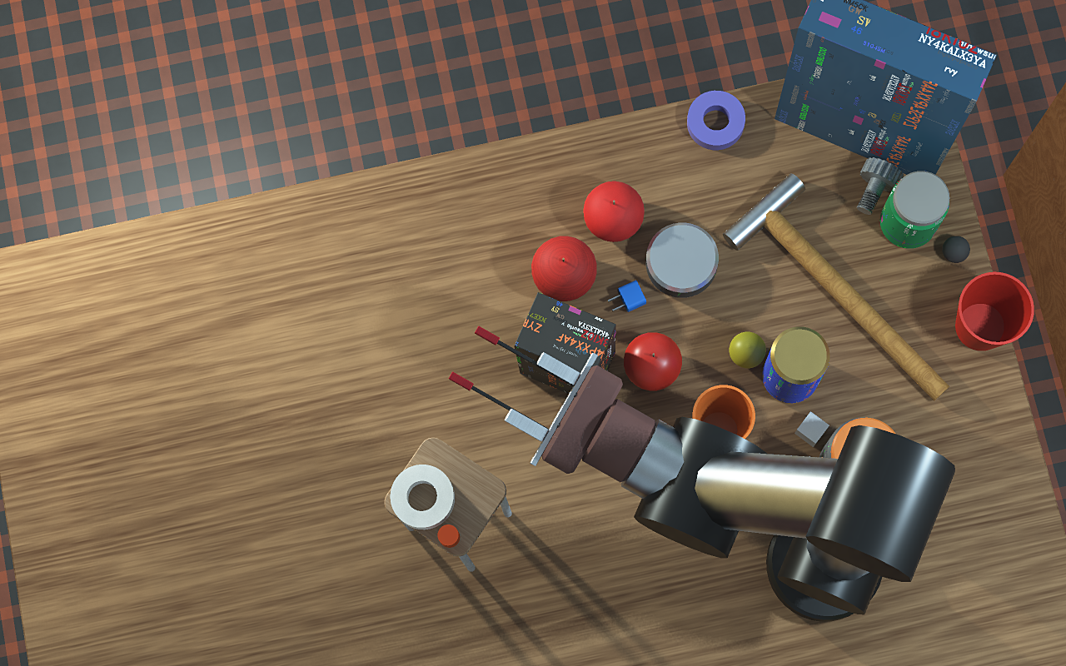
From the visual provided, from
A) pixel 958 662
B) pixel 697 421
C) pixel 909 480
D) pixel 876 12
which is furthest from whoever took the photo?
pixel 958 662

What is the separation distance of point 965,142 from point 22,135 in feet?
4.992

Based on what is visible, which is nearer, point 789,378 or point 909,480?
point 909,480

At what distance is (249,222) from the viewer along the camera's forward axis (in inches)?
91.86

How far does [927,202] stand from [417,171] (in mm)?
606

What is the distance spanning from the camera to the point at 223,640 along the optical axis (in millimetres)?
2225

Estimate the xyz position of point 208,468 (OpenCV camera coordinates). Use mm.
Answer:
(-381, 159, 2270)

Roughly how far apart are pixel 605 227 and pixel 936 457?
0.674 m

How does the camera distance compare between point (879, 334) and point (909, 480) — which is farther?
point (879, 334)

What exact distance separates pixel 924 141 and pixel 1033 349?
91.6 centimetres

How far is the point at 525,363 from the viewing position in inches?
86.69

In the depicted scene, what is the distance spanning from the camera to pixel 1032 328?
3014 millimetres

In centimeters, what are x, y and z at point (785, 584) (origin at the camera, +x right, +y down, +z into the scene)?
(28.5, 28.4, 218.1)

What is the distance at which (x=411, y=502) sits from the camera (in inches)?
80.46

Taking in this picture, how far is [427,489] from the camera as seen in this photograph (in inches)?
80.55

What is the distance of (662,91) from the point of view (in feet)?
10.239

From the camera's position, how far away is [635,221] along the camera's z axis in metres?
2.262
